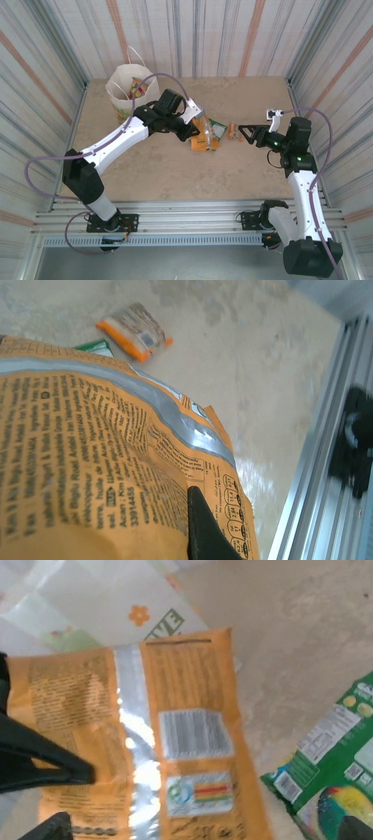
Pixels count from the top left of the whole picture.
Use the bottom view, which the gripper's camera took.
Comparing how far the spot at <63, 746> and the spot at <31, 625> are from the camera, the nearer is the spot at <63, 746>.
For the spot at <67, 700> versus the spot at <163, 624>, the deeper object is the spot at <163, 624>.
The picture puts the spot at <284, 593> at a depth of 0.59 m.
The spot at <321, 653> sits 0.47 m from the camera.
